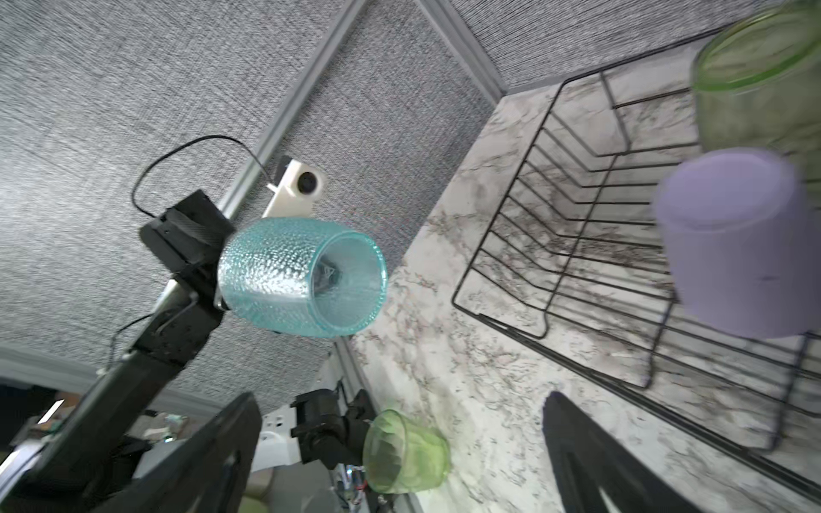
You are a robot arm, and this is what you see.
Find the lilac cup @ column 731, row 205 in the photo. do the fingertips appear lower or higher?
lower
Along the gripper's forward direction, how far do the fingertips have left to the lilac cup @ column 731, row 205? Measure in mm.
96mm
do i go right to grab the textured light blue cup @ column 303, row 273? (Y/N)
N
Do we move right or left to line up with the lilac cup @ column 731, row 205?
right
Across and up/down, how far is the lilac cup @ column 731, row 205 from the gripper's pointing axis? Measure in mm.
right 197mm, up 32mm
